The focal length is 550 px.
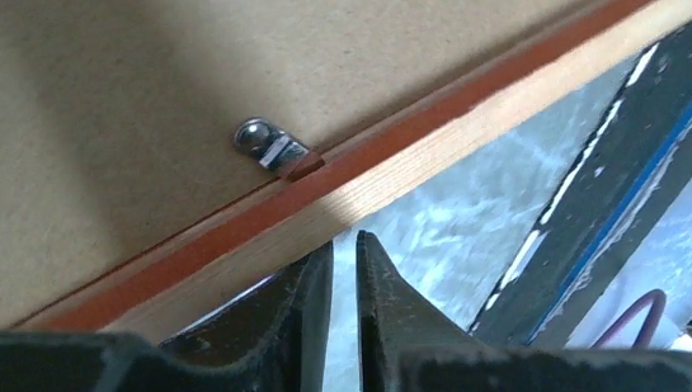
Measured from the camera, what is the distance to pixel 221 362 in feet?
0.221

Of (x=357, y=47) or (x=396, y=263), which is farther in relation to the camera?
(x=396, y=263)

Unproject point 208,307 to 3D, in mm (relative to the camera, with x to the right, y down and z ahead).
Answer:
(-30, 24, 122)

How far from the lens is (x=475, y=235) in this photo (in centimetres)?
19.8

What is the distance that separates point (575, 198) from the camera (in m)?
0.223

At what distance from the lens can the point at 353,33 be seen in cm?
10.5

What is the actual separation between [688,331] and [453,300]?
58.6cm

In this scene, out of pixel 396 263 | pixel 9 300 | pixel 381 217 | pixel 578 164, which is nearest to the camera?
pixel 9 300

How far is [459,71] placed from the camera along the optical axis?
13.0 cm

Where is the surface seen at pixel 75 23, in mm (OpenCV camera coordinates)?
(-40, -25, 80)

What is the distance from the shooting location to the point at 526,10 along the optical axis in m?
0.128

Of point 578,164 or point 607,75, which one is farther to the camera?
point 578,164

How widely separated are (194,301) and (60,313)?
2.6 centimetres

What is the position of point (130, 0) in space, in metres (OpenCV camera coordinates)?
(-0.032, -0.029, 0.081)

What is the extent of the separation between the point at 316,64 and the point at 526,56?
5.9cm

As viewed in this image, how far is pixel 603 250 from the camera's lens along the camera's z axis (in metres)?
0.273

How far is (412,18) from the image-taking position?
0.366ft

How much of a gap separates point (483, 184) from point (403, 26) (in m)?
0.080

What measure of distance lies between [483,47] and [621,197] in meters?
0.153

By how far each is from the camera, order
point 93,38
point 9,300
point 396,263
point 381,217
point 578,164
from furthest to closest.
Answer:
point 578,164 → point 396,263 → point 381,217 → point 9,300 → point 93,38

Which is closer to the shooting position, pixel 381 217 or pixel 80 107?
pixel 80 107

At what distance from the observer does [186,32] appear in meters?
0.088

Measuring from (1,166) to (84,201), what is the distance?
0.050 ft
